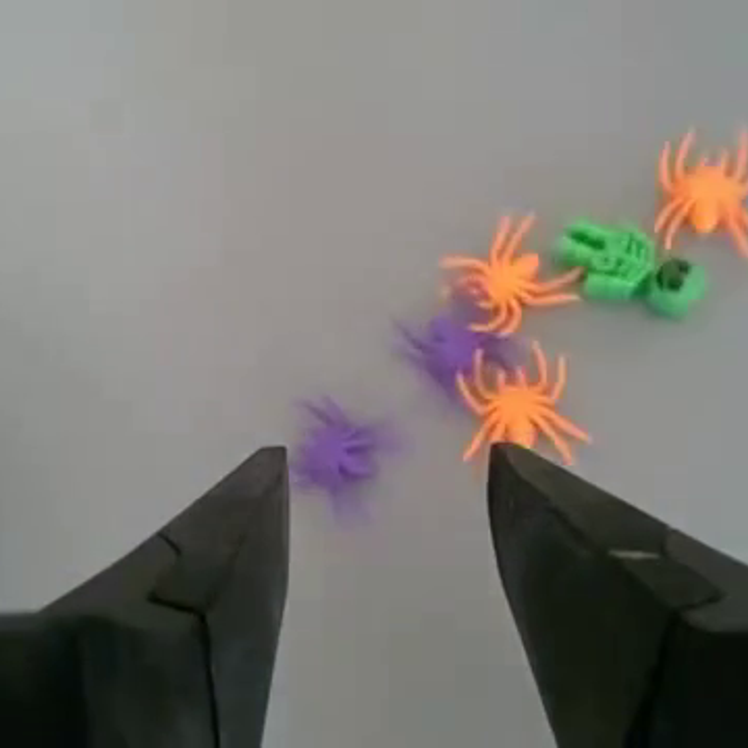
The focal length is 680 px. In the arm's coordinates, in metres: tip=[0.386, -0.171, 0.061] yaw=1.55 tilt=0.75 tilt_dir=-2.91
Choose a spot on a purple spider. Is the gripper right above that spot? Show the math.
Purple spider: pixel (341, 445)
Spot straight below the gripper: (420, 529)
Gap right in the image ≈ -0.018 m
Gap up in the image ≈ 0.022 m
Image right, in the arm's axes = (cos(yaw), sin(yaw)) = (cos(1.55), sin(1.55)) = (0.021, 1.000)
Image up, in the arm's axes = (-sin(yaw), cos(yaw)) = (-1.000, 0.021)
Move = gap right × image right + gap up × image up = -0.018 × (0.021, 1.000) + 0.022 × (-1.000, 0.021) = (-0.022, -0.018) m
Goal = tip + move = (0.386, -0.171) + (-0.022, -0.018) = (0.364, -0.189) m
Length of the move = √((-0.022)² + (-0.018)²) = 0.028 m
Lined up (within 0.02 m)? 0.028 ≥ 0.02, so no
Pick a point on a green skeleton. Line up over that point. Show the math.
Green skeleton: pixel (624, 258)
Spot straight below the gripper: (420, 529)
Gap right in the image ≈ 0.054 m
Gap up in the image ≈ 0.061 m
Image right, in the arm's axes = (cos(yaw), sin(yaw)) = (cos(1.55), sin(1.55)) = (0.021, 1.000)
Image up, in the arm's axes = (-sin(yaw), cos(yaw)) = (-1.000, 0.021)
Move = gap right × image right + gap up × image up = 0.054 × (0.021, 1.000) + 0.061 × (-1.000, 0.021) = (-0.060, 0.055) m
Goal = tip + move = (0.386, -0.171) + (-0.060, 0.055) = (0.326, -0.116) m
Length of the move = √((-0.060)² + 0.055²) = 0.081 m
Already lined up (within 0.02 m)? 0.081 ≥ 0.02, so no
